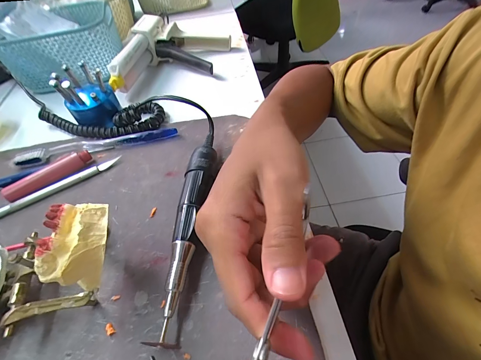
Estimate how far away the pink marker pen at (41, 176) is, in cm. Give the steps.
Edge pixels: (4, 197), (91, 154)
Real size parallel to the image plane ≈ 10.4 cm
Apparent size = √((91 − 4)² + (197 − 154)²) = 97 px
Focal length ≈ 270 px
Depth = focal length × real size / apparent size = 270 × 10.4 / 97 = 28.9 cm
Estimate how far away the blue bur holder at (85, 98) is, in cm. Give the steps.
Edge pixels: (65, 64), (111, 126)
Real size parallel to the image plane ≈ 9.7 cm
Apparent size = √((111 − 65)² + (126 − 64)²) = 77 px
Depth = focal length × real size / apparent size = 270 × 9.7 / 77 = 34.0 cm
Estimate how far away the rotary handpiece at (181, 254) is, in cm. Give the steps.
Edge pixels: (212, 137), (159, 346)
Real size parallel to the image plane ≈ 18.7 cm
Apparent size = √((212 − 159)² + (346 − 137)²) = 216 px
Depth = focal length × real size / apparent size = 270 × 18.7 / 216 = 23.4 cm
